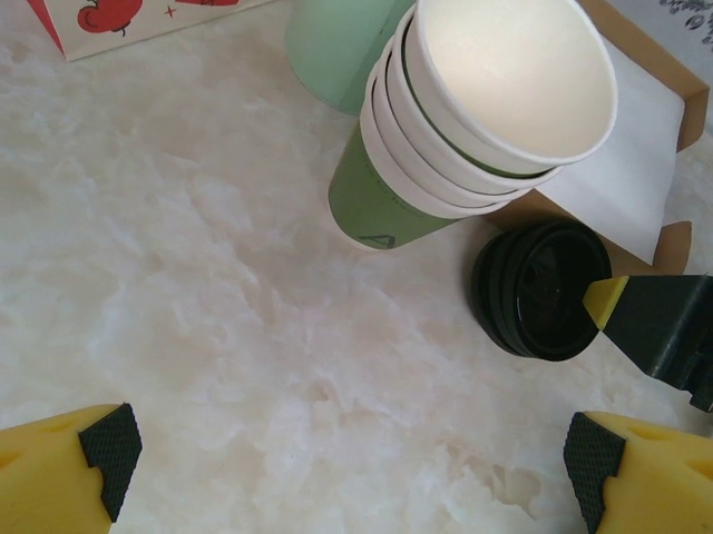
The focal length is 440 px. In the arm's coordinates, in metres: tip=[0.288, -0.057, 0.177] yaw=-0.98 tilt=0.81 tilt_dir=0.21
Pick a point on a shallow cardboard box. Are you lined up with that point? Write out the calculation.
Shallow cardboard box: at (533, 208)
Where the gripper would land if lowered straight down: (241, 407)
Gap right in the image ≈ 0.177 m
Gap up in the image ≈ 0.131 m
Image right, in the arm's axes = (cos(yaw), sin(yaw)) = (cos(-0.98), sin(-0.98)) = (0.557, -0.830)
Image up, in the arm's axes = (-sin(yaw), cos(yaw)) = (0.830, 0.557)
Move = gap right × image right + gap up × image up = 0.177 × (0.557, -0.830) + 0.131 × (0.830, 0.557) = (0.207, -0.074) m
Target = tip + move = (0.288, -0.057) + (0.207, -0.074) = (0.495, -0.131) m
Length of the move = √(0.207² + (-0.074)²) = 0.220 m
Lined up (within 0.02 m)? 0.220 ≥ 0.02, so no
